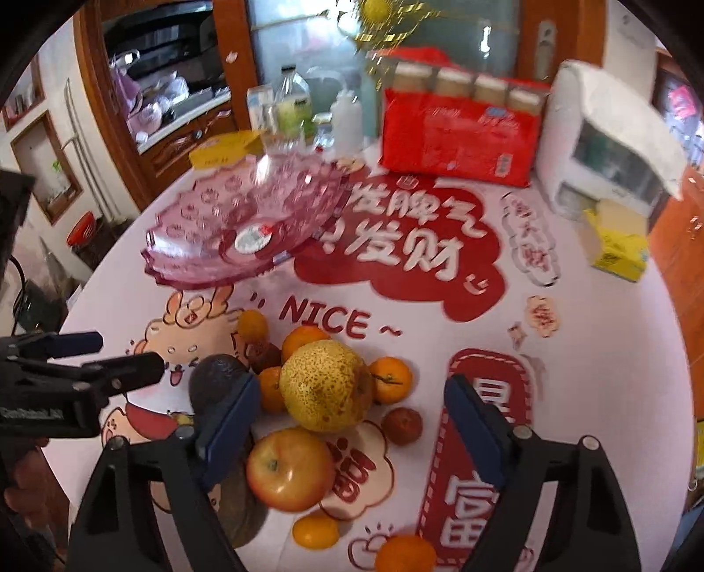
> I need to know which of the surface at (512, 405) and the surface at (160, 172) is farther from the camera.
The surface at (160, 172).
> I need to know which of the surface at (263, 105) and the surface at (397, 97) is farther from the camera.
The surface at (263, 105).
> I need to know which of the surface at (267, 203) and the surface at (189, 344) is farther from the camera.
The surface at (267, 203).
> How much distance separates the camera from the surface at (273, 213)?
37.3 cm.
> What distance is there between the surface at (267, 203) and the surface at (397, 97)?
26.4 cm.
